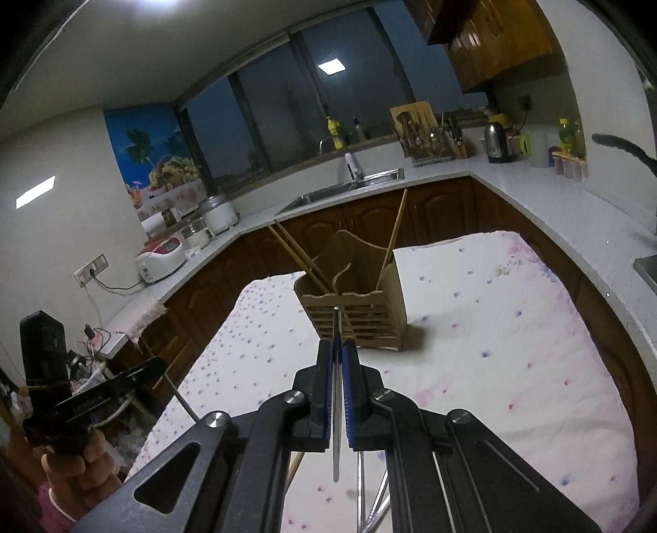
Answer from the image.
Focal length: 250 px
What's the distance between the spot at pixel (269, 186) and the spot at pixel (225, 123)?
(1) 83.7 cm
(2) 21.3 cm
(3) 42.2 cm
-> 1
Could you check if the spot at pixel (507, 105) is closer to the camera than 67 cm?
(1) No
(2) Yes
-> 1
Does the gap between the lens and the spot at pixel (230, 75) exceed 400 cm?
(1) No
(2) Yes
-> 1
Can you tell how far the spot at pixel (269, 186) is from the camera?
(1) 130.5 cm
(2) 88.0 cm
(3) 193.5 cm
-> 3
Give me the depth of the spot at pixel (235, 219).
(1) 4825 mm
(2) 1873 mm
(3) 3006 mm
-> 2
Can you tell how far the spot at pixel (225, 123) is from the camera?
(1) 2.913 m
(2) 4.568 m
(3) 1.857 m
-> 3
